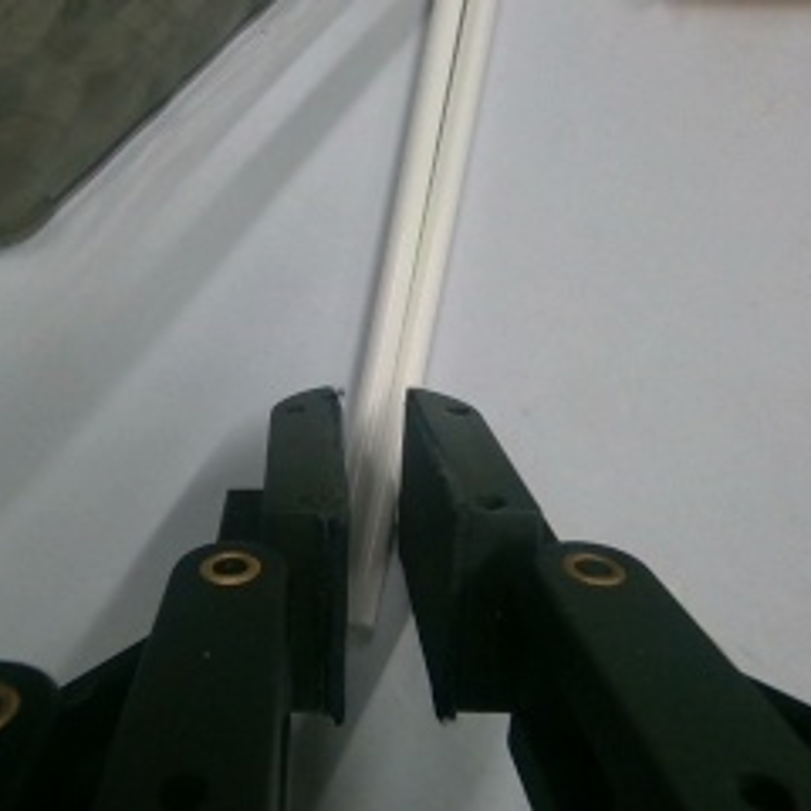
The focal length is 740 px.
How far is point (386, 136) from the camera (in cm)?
15.1
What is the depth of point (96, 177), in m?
0.138
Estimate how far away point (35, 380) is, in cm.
11.7
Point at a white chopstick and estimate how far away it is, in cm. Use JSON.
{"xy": [437, 103], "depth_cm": 15.7}
